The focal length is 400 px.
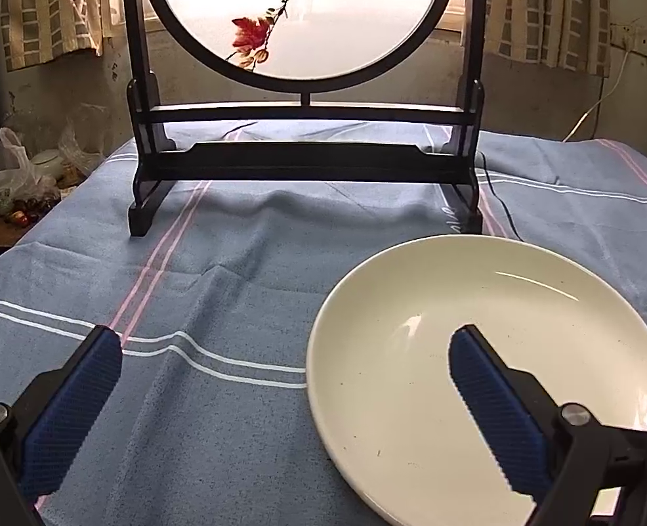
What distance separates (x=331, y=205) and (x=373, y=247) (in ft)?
0.27

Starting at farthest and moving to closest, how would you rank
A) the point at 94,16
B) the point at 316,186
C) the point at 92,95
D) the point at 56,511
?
the point at 92,95 > the point at 94,16 > the point at 316,186 > the point at 56,511

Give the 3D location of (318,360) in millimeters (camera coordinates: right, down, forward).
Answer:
(-2, 56, 228)

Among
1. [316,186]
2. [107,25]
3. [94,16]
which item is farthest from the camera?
[107,25]

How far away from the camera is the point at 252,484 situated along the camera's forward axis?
194mm

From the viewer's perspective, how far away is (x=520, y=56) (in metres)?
0.76

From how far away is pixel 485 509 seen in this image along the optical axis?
175mm

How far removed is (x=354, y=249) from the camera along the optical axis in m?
0.37

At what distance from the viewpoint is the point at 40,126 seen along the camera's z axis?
1.10 meters

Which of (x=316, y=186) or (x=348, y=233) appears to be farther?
(x=316, y=186)

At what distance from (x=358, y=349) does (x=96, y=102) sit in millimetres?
1216

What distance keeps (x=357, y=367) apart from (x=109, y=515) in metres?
0.17

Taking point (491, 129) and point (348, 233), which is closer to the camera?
point (348, 233)

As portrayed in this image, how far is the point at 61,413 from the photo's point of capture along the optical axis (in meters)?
0.07

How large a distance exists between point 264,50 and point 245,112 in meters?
0.07

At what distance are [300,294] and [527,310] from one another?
0.609 feet

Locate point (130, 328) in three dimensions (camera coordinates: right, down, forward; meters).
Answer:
(-0.142, 0.051, 0.274)

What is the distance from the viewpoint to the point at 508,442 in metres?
0.08

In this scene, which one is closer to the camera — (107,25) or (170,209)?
(170,209)

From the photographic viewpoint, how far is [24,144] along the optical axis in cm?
110.8

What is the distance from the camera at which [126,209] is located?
0.40 m

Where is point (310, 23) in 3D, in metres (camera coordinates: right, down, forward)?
(-0.008, -0.222, 0.328)

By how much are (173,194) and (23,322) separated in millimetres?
237
